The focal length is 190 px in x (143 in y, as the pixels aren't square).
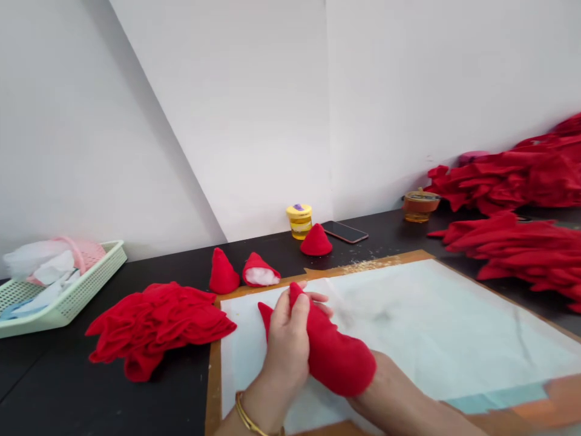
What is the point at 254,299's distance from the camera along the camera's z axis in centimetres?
44.5

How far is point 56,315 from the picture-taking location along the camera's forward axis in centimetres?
35.6

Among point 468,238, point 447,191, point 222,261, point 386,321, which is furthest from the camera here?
point 447,191

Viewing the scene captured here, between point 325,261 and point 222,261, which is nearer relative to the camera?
point 222,261

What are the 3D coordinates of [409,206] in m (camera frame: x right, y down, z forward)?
(0.381, -0.051, 0.712)

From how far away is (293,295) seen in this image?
0.289m

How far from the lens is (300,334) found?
23.5cm

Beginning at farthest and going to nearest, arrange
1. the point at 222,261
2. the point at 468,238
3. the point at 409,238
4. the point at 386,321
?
1. the point at 409,238
2. the point at 468,238
3. the point at 222,261
4. the point at 386,321

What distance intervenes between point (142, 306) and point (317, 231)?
0.455 meters

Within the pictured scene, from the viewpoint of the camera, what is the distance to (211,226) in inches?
25.26

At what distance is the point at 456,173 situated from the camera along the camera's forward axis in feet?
2.663

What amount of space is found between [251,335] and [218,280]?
169 millimetres

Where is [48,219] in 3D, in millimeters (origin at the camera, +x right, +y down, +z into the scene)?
(-1036, 10, 636)

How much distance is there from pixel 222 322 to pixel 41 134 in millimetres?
945

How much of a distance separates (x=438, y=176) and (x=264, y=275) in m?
0.839

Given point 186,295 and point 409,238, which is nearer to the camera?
point 186,295

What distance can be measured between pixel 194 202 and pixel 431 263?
682 millimetres

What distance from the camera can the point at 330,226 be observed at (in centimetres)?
81.4

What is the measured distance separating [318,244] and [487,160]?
26.19 inches

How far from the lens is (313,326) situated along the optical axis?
263 mm

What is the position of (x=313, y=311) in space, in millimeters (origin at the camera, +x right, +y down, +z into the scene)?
(30, 183, 292)

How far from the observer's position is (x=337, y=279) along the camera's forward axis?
496 mm

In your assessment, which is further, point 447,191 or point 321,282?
point 447,191
